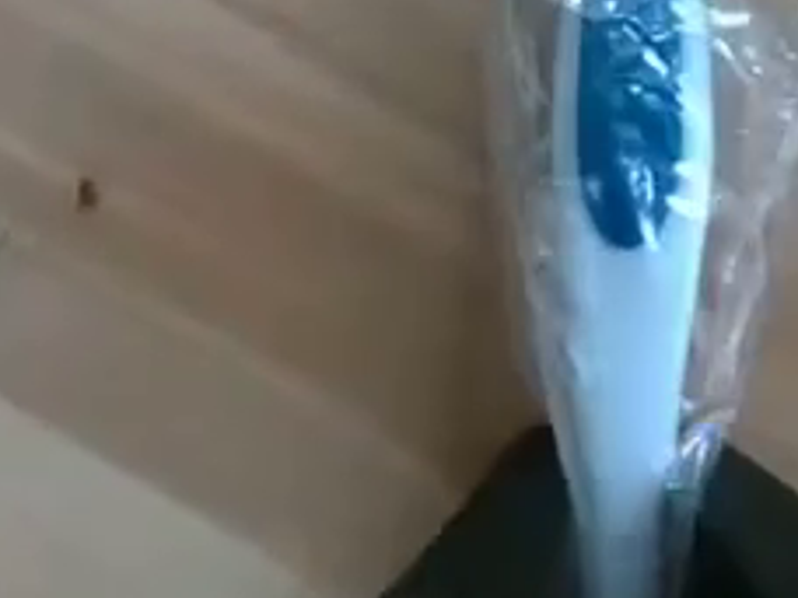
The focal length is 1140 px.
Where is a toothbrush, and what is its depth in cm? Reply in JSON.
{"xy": [631, 82], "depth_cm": 8.8}
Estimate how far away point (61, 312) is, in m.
0.11
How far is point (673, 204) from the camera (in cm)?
8.9
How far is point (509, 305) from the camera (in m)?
0.10
